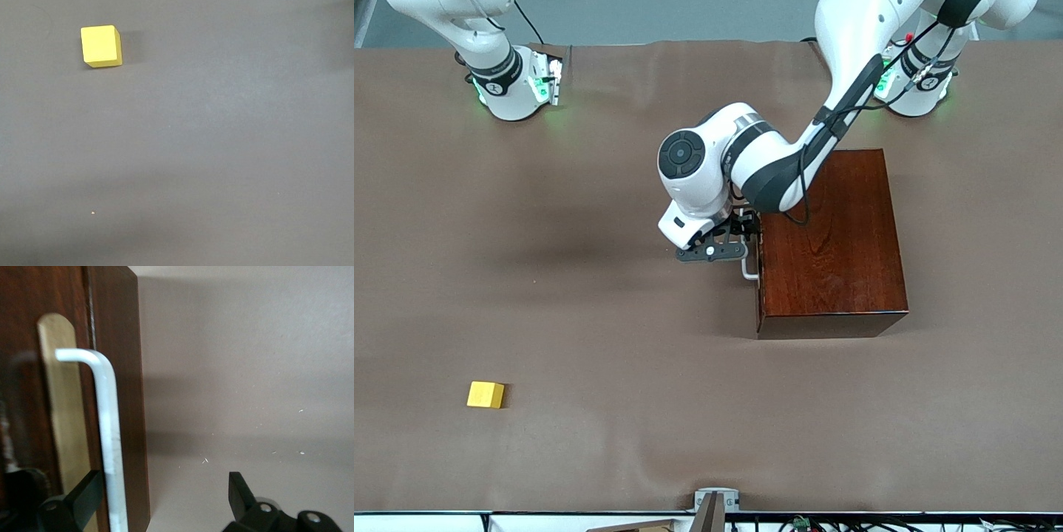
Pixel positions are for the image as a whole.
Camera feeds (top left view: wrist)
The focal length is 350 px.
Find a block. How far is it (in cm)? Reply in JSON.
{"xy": [101, 46], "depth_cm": 50.3}
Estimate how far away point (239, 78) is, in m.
0.559
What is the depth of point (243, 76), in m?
0.559
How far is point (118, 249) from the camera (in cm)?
59.8
